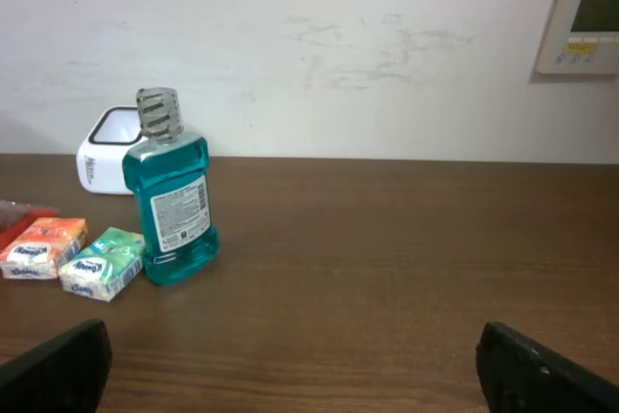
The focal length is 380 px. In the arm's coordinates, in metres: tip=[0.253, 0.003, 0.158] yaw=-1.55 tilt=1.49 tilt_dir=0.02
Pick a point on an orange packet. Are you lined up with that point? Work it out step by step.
Orange packet: at (49, 243)
Spot straight below the gripper: below the picture
Error right in the picture ≈ -0.240 m
Error up in the picture ≈ 0.237 m
Picture right, in the arm's axes = (cos(yaw), sin(yaw)) = (cos(-1.55), sin(-1.55)) = (0.021, -1.000)
Picture up, in the arm's axes = (-sin(yaw), cos(yaw)) = (1.000, 0.021)
Move = error right * picture right + error up * picture up = -0.240 * (0.021, -1.000) + 0.237 * (1.000, 0.021) = (0.232, 0.245) m
New position = tip + move = (0.253, 0.003) + (0.232, 0.245) = (0.485, 0.248) m
Distance to move = sqrt(0.232^2 + 0.245^2) = 0.337 m
Lined up (within 0.02 m)? 0.337 >= 0.02, so no
